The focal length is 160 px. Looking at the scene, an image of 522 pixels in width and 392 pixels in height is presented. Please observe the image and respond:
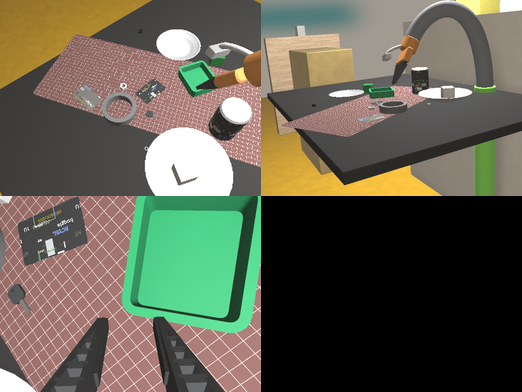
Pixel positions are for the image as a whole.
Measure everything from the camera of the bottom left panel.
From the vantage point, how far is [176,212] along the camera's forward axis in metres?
0.145

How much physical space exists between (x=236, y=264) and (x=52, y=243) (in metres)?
0.185

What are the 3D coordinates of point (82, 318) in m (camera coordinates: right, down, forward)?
(-0.051, 0.026, 0.173)

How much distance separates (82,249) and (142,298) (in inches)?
3.32

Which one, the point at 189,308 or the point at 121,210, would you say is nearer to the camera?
the point at 189,308

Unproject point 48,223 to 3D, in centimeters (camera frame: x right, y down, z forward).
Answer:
(-9.3, -7.9, 18.7)

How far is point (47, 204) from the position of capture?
0.189m

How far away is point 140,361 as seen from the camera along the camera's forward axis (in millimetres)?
154

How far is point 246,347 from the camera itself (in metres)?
0.130

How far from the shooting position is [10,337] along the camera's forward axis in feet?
0.653

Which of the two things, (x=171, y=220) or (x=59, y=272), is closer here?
(x=171, y=220)

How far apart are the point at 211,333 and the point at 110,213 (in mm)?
150

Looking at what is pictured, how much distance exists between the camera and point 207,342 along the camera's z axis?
13.8 centimetres

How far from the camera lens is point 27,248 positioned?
19.4 centimetres

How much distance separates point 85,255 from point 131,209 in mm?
66

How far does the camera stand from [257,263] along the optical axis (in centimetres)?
10.5

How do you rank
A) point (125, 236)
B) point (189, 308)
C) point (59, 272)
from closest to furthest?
point (189, 308), point (125, 236), point (59, 272)
